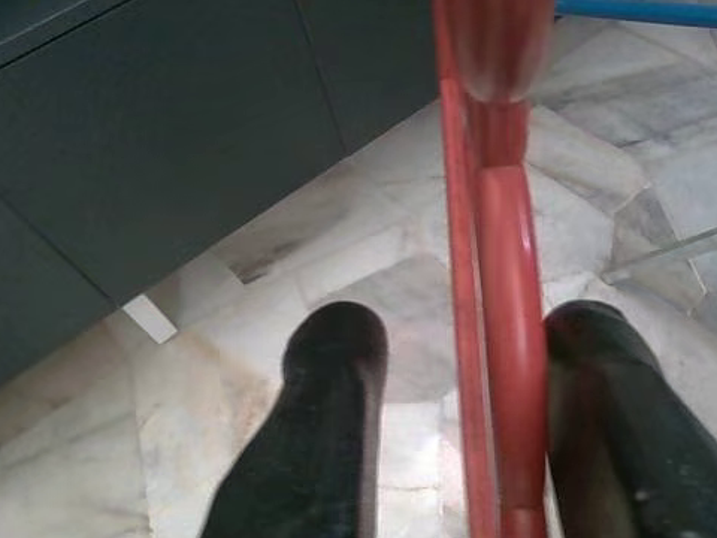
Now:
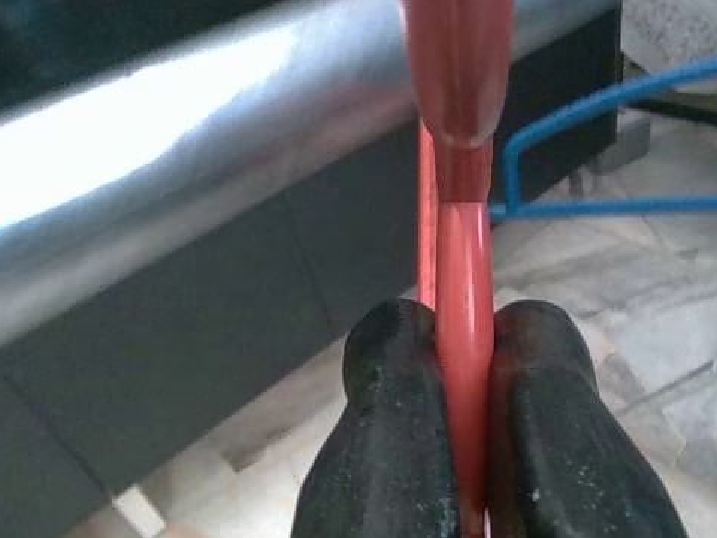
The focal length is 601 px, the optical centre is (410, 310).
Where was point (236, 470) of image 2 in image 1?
[244, 282]
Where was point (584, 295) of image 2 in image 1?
[626, 121]
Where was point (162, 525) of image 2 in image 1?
[173, 330]
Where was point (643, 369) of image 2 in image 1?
[676, 211]
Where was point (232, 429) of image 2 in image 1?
[241, 241]
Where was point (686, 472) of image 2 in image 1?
[700, 322]
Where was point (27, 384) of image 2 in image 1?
[11, 189]
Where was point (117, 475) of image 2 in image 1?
[120, 285]
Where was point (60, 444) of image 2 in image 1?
[57, 252]
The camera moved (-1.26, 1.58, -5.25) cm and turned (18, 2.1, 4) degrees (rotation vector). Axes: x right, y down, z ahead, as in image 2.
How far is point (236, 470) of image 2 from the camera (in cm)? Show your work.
Same point in image 1: (244, 282)
Lens distortion: small
Without the rotation = (244, 282) rotated by (-18, -2.1, -4) degrees = (218, 489)
Disparity in y = 489 − 470 = 19 px
Pixels from centre = 489 − 310 = 179 px
Depth = (focal length × move down − pixels from centre × move ahead) / disparity = (601 × 1.58 − 179 × (-5.25)) / 19 = (949.58 − (-939.75)) / 19 = 1889.33 / 19 = 99.4 cm
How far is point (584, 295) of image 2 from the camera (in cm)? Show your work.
Same point in image 1: (626, 121)
Lens distortion: small
Without the rotation = (626, 121) rotated by (-18, -2.1, -4) degrees = (585, 304)
Disparity in y = 304 − 295 = 9 px, too small to triangulate
Estimated depth ≈ 119.8 cm
